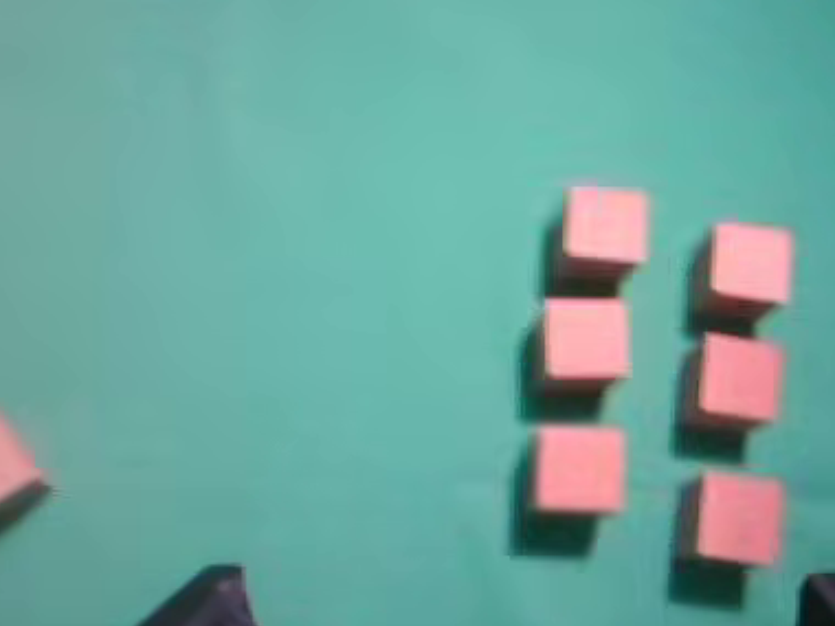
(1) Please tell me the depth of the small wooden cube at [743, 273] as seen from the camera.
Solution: 42.3 centimetres
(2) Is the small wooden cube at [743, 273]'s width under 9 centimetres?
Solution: yes
